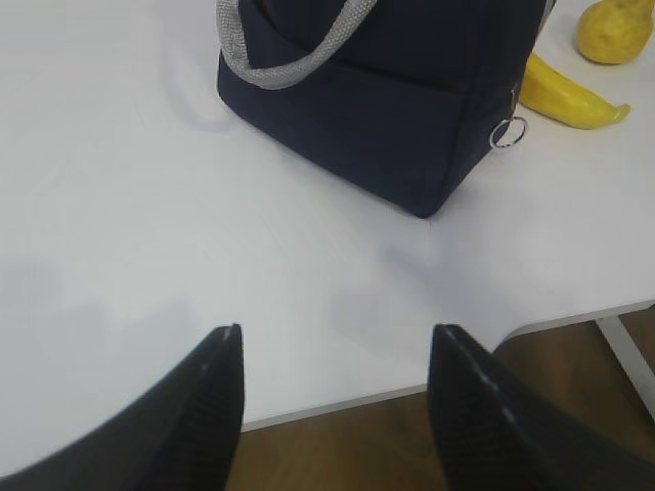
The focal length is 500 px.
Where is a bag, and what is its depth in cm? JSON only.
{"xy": [389, 112], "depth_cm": 30.4}
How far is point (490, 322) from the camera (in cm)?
31.3
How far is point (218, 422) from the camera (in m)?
0.098
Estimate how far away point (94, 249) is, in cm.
32.2
